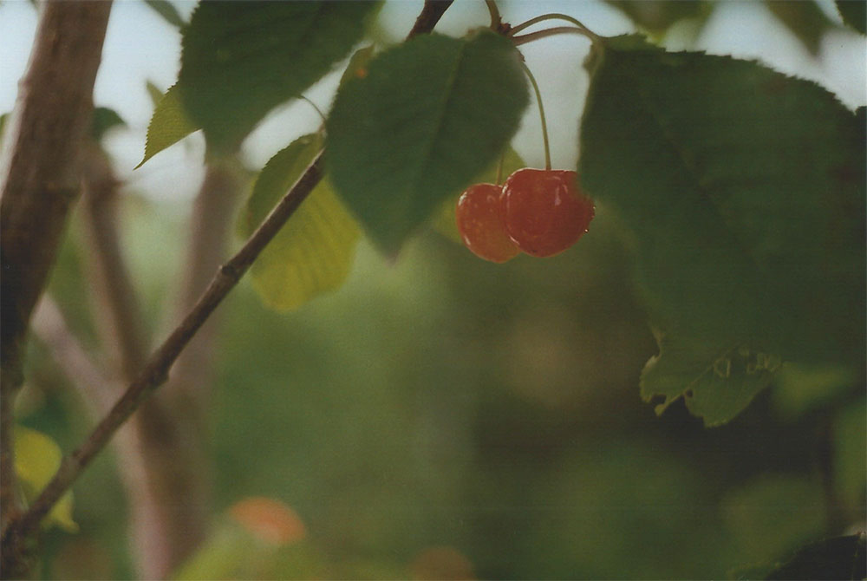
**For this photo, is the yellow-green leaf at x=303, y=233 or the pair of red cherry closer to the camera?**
the pair of red cherry

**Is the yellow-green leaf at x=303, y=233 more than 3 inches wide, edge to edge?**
no

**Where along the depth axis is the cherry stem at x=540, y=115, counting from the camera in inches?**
11 inches

